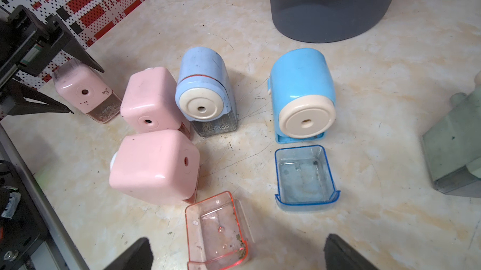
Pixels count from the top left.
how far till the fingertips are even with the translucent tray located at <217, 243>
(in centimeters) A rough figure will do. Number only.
7
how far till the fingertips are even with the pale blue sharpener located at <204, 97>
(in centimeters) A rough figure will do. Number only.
13
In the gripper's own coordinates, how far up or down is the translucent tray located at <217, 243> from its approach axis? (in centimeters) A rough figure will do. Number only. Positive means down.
8
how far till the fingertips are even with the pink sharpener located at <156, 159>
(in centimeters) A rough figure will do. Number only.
7
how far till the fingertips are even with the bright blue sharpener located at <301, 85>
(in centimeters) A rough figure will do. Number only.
10
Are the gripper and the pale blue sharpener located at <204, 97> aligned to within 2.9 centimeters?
No.
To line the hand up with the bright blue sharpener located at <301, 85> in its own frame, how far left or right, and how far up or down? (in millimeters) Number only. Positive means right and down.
56, -64
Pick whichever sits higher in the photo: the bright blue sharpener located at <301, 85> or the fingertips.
The bright blue sharpener located at <301, 85>.
